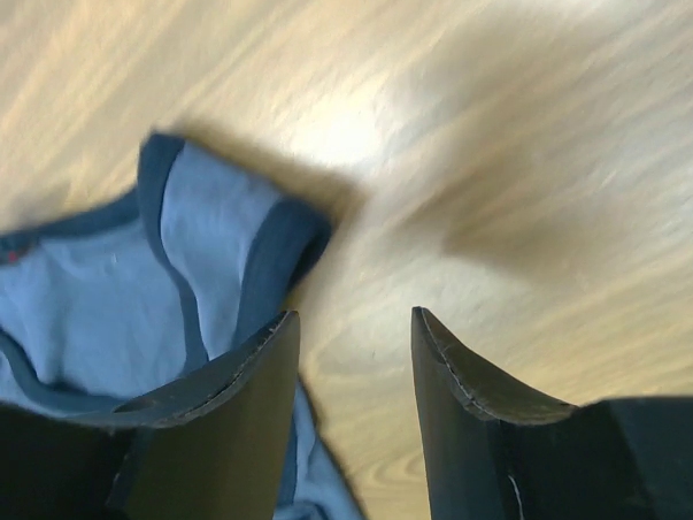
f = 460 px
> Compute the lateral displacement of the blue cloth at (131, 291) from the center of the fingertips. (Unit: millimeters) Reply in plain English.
Just about 119 millimeters left.
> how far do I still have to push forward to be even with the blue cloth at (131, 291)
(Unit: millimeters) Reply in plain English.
59 millimeters.
